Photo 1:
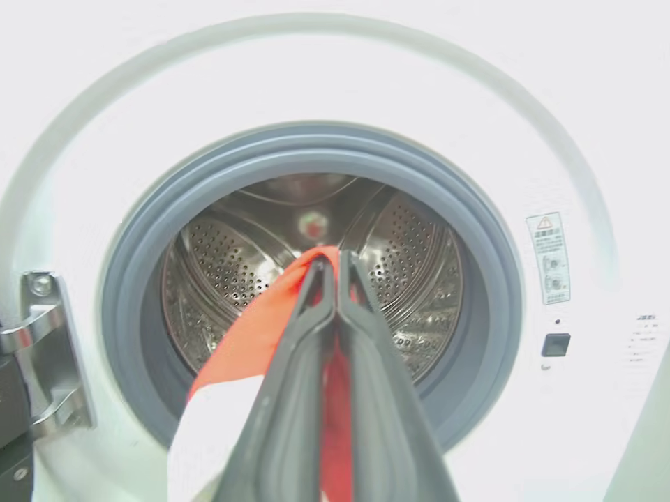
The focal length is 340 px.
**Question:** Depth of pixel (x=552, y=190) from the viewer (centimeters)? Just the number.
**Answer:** 25.2

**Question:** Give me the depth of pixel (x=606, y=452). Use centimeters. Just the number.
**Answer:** 32.7

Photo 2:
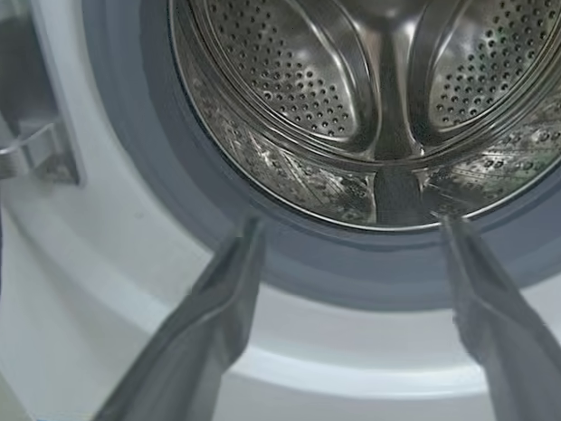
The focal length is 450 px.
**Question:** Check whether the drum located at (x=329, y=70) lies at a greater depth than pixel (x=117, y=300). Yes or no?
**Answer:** yes

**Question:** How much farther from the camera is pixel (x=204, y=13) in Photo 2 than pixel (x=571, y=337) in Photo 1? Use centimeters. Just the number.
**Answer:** 32.8

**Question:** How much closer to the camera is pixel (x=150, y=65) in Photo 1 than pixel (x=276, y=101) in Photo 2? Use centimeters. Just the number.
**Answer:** 47.4

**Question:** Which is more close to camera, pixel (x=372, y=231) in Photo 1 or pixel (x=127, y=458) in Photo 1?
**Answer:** pixel (x=127, y=458) in Photo 1

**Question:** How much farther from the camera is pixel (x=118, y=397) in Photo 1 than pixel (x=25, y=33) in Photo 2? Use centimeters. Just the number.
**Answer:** 4.4

